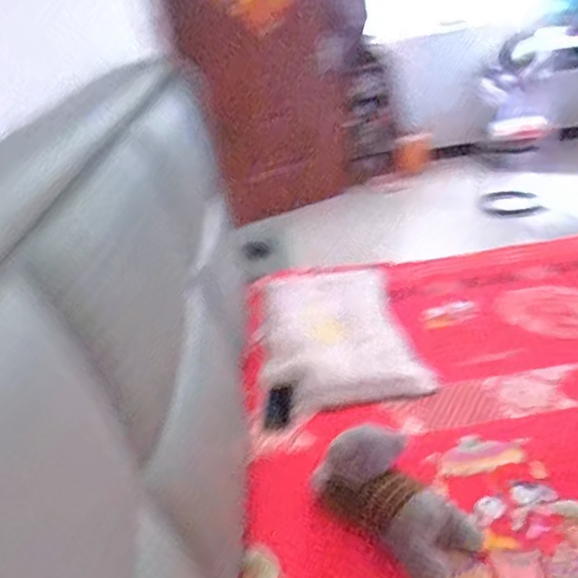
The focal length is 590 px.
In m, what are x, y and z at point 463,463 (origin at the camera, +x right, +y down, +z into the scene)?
(0.345, 0.347, 1.166)

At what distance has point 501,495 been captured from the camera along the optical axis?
109.8 cm

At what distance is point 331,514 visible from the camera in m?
1.022

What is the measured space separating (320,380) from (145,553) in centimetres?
68.5

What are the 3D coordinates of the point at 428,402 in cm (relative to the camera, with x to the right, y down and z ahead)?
(31.9, 26.0, 134.3)

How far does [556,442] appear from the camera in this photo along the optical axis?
1.196m

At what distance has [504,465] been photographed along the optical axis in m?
1.159

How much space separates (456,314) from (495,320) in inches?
4.04

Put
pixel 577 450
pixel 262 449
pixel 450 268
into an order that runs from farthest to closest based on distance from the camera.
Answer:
1. pixel 450 268
2. pixel 262 449
3. pixel 577 450

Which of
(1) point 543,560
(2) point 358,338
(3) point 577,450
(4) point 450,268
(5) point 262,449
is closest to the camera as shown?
(1) point 543,560

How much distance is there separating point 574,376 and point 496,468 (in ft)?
1.126

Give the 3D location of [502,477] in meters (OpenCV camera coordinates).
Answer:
(0.410, 0.362, 1.131)

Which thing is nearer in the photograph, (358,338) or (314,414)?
(314,414)

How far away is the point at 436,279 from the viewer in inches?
72.69

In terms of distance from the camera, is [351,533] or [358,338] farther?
[358,338]

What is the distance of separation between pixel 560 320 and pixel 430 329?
339 mm

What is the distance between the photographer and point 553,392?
1311mm

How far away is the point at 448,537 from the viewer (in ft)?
3.362

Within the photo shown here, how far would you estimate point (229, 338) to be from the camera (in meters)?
1.397

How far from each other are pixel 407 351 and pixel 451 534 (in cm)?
63.2

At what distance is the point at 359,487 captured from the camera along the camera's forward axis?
3.495 ft

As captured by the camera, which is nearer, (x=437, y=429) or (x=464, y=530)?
(x=464, y=530)

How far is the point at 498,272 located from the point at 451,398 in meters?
0.638
